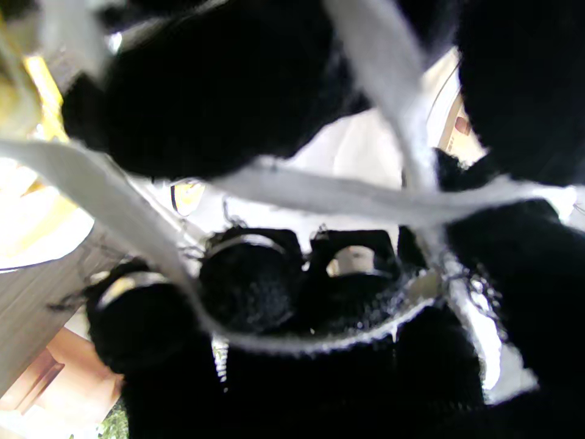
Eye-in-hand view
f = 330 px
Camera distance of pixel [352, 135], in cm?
Roughly 61.3cm from the viewpoint.
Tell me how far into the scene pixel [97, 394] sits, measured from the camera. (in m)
Depth: 0.415m.
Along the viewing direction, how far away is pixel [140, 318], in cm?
Pixel [140, 318] sits about 7.7cm away.
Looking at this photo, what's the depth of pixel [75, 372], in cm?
41.2cm.
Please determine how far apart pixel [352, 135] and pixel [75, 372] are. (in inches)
Best guess: 21.4in.
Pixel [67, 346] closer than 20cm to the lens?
no
